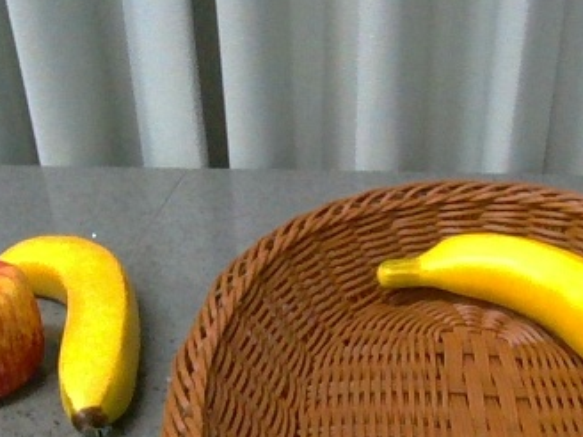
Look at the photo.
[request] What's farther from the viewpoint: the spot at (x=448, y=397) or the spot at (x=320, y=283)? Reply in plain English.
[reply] The spot at (x=320, y=283) lies farther out.
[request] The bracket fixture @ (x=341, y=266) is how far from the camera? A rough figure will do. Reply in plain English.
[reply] I can't tell, because I don't see any bracket fixture.
